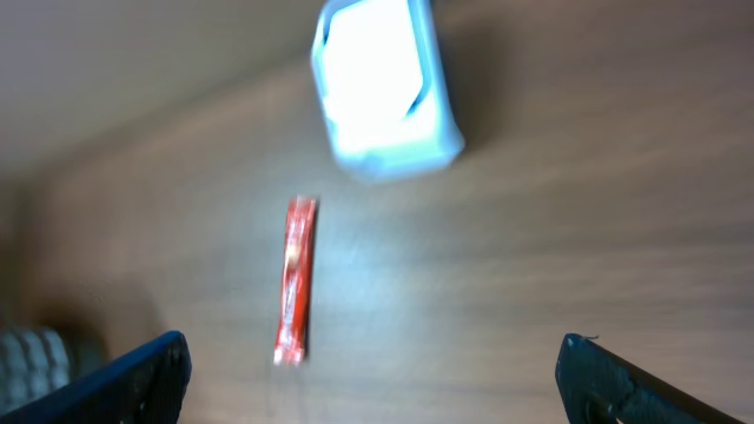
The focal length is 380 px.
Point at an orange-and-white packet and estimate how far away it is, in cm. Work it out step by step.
Pixel: (302, 206)
Edges: (289, 363), (301, 197)
Size in pixels = √((301 − 289)² + (363 − 197)²) = 166 px
Physical size ≈ 16.6 cm
Distance from the camera = focal length × physical size / size in pixels = 380 × 16.6 / 166 = 38.0 cm
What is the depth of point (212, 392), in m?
0.424
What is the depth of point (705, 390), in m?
0.233
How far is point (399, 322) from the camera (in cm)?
33.1
